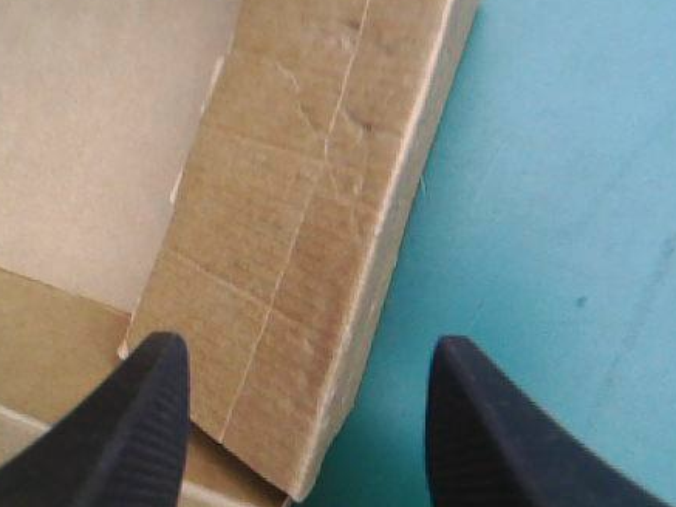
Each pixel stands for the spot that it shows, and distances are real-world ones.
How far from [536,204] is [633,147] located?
42 millimetres

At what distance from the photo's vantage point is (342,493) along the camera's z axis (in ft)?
1.031

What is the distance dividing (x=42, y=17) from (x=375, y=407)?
0.224m

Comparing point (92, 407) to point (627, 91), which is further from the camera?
point (627, 91)

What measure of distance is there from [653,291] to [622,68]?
3.41 inches

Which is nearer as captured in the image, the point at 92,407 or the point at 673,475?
the point at 92,407

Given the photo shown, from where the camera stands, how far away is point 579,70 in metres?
0.305

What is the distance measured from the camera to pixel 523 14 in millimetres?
309

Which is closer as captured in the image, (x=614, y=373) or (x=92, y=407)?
(x=92, y=407)

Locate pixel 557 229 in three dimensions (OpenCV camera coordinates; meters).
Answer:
(0.085, -0.010, 0.304)

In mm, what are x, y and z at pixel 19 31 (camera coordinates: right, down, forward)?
(-144, -100, 334)

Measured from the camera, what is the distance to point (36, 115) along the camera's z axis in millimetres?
332

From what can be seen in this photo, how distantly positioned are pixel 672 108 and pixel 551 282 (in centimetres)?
8.1

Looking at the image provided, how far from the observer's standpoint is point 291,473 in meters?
0.202

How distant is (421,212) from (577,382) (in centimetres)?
8.7

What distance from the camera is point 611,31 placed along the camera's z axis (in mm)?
303

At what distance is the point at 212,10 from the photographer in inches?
12.60

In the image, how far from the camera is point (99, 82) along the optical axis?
0.327 metres

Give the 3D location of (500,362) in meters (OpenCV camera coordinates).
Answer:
(0.063, 0.042, 0.306)

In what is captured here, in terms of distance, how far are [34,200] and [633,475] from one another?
266mm

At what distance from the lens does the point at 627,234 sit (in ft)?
0.984
